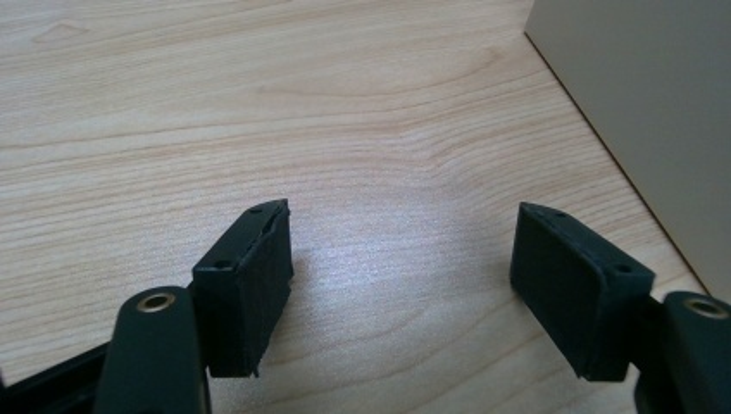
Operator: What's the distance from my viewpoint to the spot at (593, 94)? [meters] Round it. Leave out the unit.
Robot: 0.13
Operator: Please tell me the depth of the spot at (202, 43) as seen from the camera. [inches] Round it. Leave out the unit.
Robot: 6
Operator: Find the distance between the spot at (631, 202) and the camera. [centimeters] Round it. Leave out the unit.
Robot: 12
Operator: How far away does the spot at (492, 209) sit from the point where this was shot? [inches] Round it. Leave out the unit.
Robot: 5
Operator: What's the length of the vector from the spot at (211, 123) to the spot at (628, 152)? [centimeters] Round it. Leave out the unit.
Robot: 14
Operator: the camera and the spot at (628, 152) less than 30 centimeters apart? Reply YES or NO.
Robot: YES
